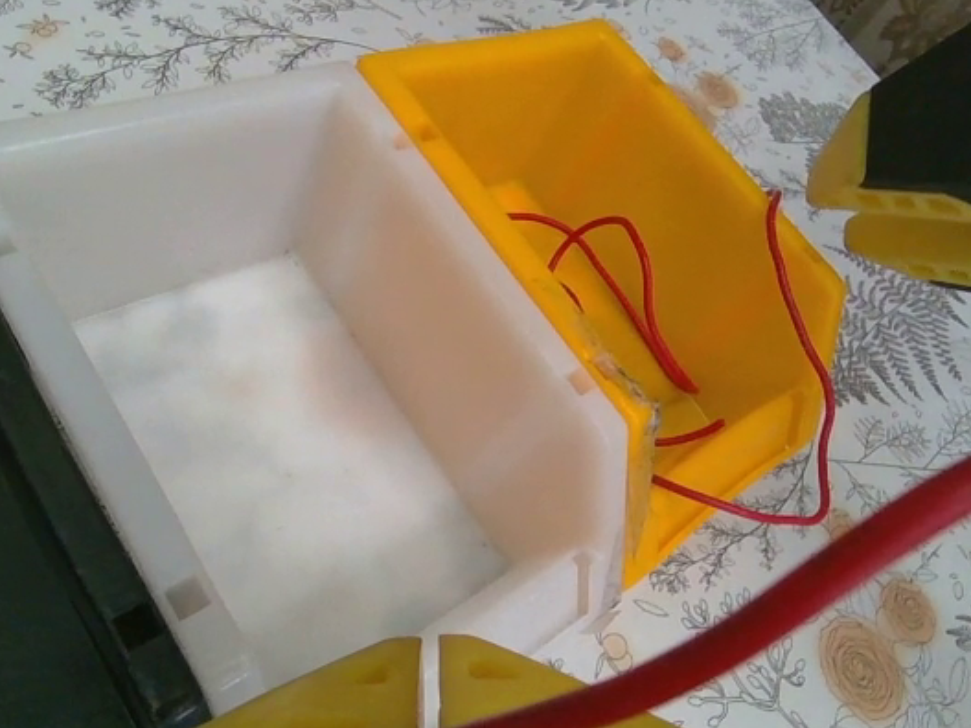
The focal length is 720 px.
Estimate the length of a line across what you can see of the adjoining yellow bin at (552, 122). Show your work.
Physical span ≈ 17.9 cm
Edge pixels: (513, 36), (745, 485)
Span in the image = sqrt((745 - 513)^2 + (485 - 36)^2) = 505 px
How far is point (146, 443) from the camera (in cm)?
22.3
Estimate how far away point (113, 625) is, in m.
0.13
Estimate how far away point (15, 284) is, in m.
0.15
